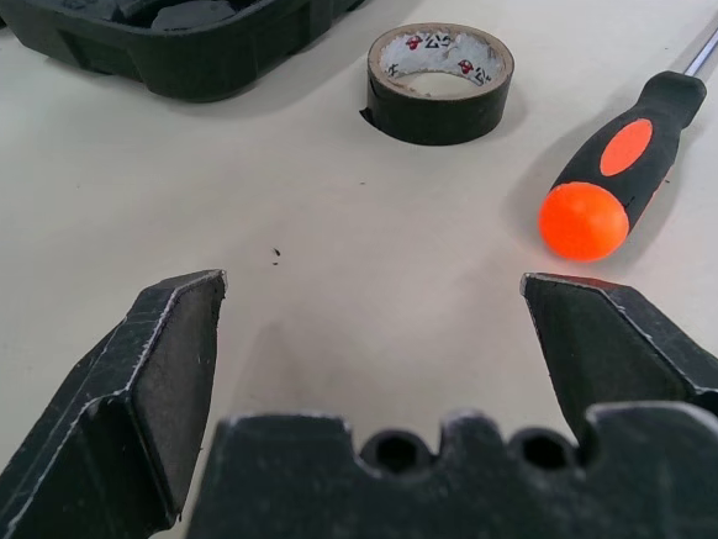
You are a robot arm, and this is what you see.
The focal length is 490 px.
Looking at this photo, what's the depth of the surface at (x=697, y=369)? Somewhere near 2.4 in.
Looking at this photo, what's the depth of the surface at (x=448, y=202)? Somewhere near 6.3 in.
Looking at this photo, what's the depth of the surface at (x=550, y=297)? Somewhere near 3.7 in.
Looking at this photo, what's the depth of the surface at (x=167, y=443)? Somewhere near 2.5 in.
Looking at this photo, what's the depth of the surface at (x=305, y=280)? Somewhere near 5.4 in.
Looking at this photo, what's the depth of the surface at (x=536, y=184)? Somewhere near 6.5 in.
